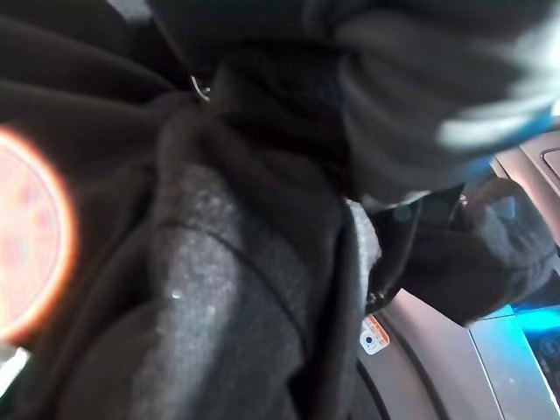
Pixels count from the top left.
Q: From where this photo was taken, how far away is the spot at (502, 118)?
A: 0.064 m.
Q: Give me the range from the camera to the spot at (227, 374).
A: That's 0.087 m.
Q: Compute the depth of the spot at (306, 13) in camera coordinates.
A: Roughly 0.063 m from the viewpoint.
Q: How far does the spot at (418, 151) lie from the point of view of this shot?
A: Depth: 0.075 m.
